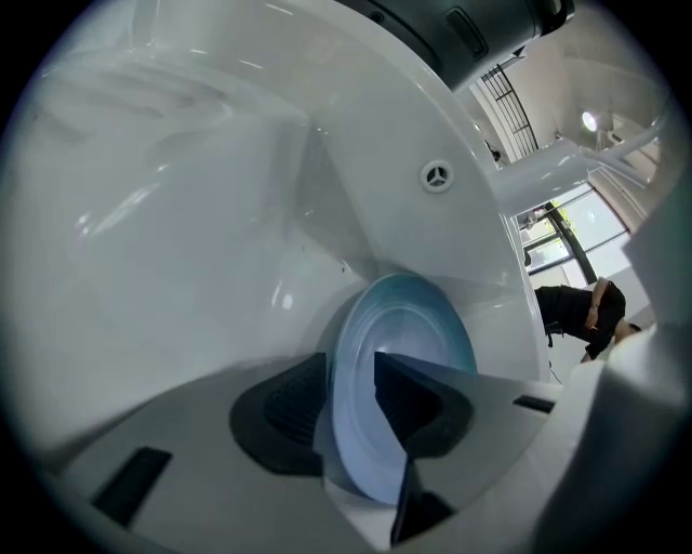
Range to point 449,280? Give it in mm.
Around 190 mm.
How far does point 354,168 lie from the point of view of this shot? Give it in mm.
About 107 mm from the camera.
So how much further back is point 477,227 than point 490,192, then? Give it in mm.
Point 477,227 is farther by 27 mm.
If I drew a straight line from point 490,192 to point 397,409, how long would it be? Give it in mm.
Roughly 183 mm.
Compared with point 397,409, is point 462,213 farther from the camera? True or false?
True.
